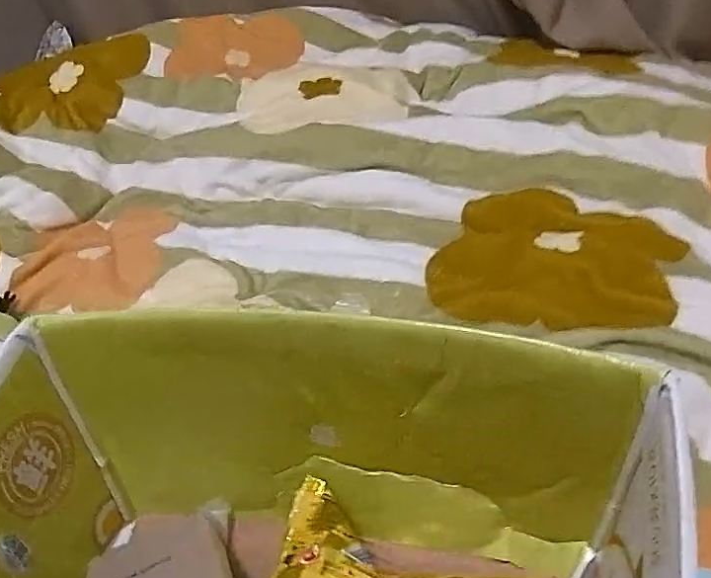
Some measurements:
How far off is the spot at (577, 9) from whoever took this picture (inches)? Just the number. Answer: 35.4
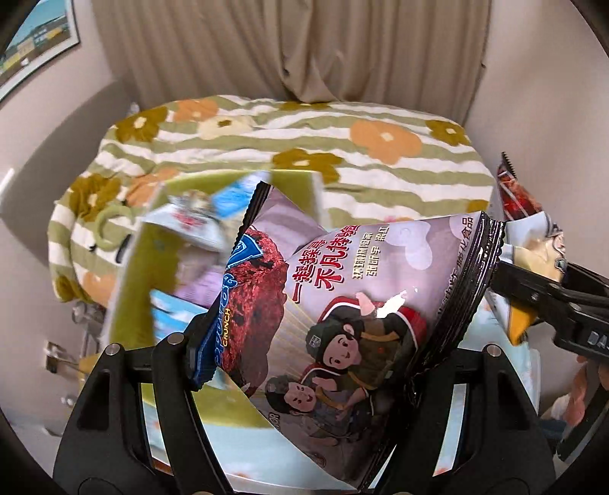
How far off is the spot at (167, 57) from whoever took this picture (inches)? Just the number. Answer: 34.5
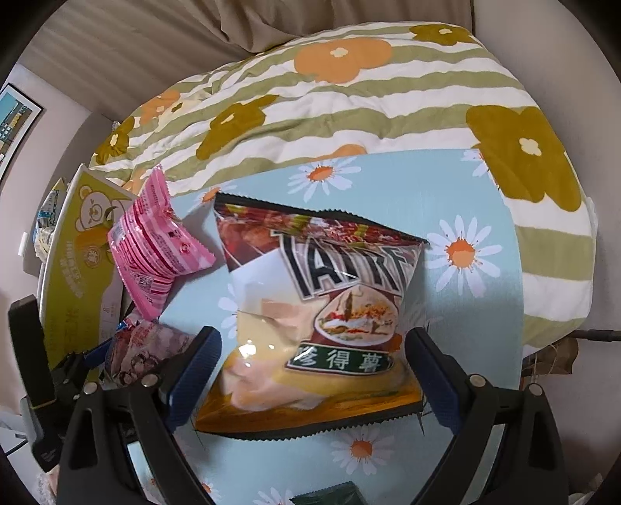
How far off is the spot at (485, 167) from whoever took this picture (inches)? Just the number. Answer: 5.3
